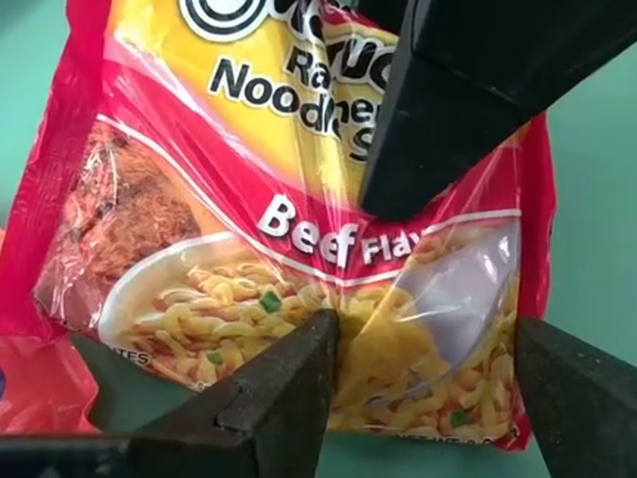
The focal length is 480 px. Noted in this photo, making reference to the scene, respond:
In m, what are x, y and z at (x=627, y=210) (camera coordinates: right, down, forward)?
(0.100, -0.010, 0.143)

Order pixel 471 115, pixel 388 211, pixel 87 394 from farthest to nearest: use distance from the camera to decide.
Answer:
pixel 87 394 → pixel 388 211 → pixel 471 115

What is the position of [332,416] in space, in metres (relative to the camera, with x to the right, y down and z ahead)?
(0.003, 0.040, 0.106)

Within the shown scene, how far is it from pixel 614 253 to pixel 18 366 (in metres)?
0.169

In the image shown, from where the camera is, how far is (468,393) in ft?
0.333

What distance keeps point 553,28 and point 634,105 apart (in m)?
0.134

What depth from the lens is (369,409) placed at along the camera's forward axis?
0.104m

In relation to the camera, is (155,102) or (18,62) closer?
(155,102)

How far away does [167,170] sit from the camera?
110mm

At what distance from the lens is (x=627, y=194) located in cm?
14.6

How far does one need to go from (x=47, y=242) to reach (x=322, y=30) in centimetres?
8.5

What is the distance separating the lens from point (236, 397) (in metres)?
0.069

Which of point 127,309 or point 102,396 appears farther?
point 102,396

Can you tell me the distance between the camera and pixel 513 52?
65 mm

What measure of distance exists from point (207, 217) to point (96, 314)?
0.033m

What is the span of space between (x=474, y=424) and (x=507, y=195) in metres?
0.052

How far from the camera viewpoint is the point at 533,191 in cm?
10.6

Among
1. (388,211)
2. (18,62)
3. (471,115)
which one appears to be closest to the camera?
(471,115)

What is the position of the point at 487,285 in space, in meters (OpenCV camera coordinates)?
(0.036, 0.010, 0.097)

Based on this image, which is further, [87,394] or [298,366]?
[87,394]

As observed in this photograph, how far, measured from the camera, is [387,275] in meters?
0.099

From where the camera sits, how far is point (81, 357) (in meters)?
0.145

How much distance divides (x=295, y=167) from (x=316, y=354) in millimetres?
40
